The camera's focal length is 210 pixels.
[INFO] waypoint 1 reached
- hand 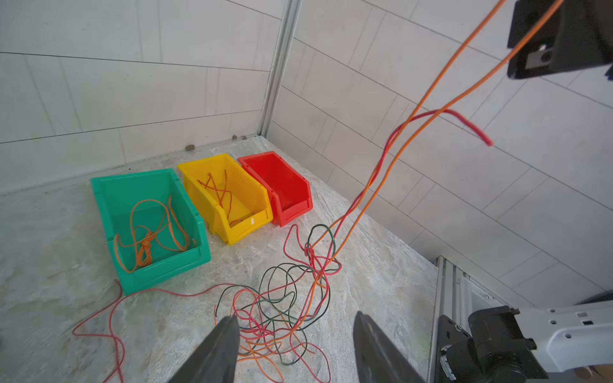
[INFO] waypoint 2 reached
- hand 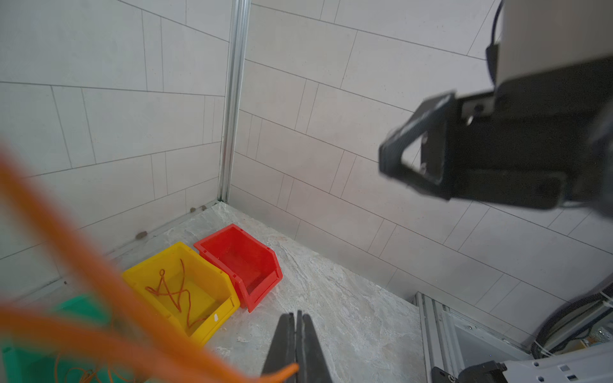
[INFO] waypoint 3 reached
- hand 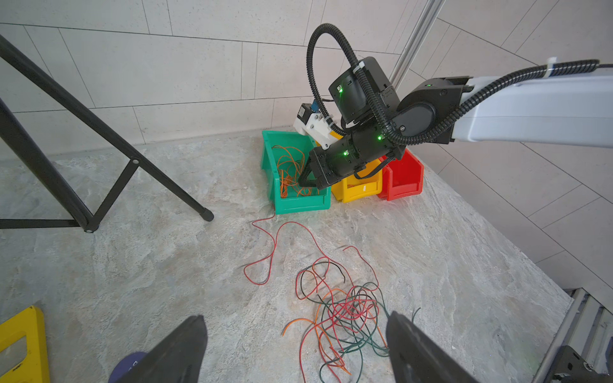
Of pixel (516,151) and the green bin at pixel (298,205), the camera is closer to the green bin at pixel (298,205).
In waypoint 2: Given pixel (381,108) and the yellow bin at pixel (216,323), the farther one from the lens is pixel (381,108).
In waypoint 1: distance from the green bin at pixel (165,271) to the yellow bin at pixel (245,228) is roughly 14.5cm
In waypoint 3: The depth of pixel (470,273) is 47.0cm.
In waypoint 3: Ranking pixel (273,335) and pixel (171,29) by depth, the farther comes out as pixel (171,29).
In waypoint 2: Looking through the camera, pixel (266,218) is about 76.3cm away.
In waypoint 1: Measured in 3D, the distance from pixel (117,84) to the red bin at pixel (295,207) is 41.6cm.
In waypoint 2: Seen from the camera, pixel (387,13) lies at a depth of 45.6cm.
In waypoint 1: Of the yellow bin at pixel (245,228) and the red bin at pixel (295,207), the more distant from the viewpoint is the red bin.
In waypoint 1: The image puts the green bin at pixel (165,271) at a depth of 31.9cm.
